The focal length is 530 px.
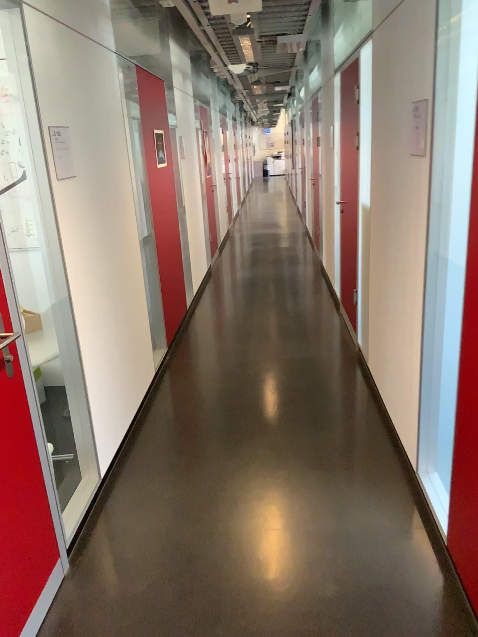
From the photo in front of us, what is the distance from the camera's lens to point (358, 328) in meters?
4.06

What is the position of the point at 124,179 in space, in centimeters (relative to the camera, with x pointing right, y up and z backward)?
(-69, 81, -323)

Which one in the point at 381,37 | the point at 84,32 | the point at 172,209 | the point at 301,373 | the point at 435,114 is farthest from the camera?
the point at 172,209

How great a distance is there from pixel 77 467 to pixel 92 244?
107 centimetres

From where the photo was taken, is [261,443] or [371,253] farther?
[371,253]

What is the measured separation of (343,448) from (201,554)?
102cm

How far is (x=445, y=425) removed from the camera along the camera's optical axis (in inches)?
85.6

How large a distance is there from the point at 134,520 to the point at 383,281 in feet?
5.80

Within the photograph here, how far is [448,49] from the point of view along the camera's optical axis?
6.31ft

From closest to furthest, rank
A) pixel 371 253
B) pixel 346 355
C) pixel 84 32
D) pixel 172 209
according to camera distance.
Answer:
1. pixel 84 32
2. pixel 371 253
3. pixel 346 355
4. pixel 172 209

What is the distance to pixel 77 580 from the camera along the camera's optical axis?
2.06 meters

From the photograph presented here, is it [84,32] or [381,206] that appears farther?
[381,206]

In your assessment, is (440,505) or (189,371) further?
(189,371)

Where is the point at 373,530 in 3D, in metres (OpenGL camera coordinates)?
(0.57, -0.92, -2.22)

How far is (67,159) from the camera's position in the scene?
225cm

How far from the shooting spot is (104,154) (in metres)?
2.81

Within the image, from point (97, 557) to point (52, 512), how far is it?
326mm

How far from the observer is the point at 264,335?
4.55 meters

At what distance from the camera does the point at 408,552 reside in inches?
82.1

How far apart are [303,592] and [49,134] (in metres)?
2.01

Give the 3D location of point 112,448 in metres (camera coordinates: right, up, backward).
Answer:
(-0.66, -0.71, -2.77)

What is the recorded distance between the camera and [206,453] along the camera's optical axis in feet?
9.38

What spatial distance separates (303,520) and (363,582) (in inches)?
15.6
